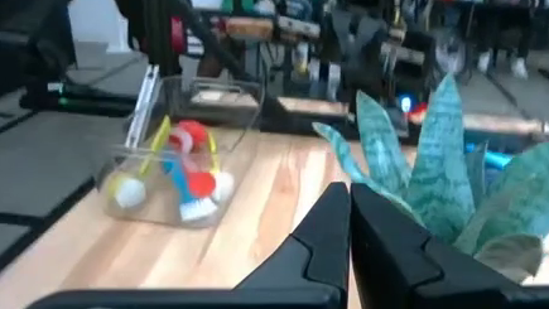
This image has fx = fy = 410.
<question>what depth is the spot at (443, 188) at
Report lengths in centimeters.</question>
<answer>~26.1 cm</answer>
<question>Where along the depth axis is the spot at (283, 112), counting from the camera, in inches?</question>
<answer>~29.1 in</answer>
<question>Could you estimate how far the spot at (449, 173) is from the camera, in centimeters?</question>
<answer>~26.1 cm</answer>
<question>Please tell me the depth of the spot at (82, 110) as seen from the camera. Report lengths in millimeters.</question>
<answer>~812 mm</answer>
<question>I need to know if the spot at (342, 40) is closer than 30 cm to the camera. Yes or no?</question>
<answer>no</answer>
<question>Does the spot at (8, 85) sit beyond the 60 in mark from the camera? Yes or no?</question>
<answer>yes</answer>
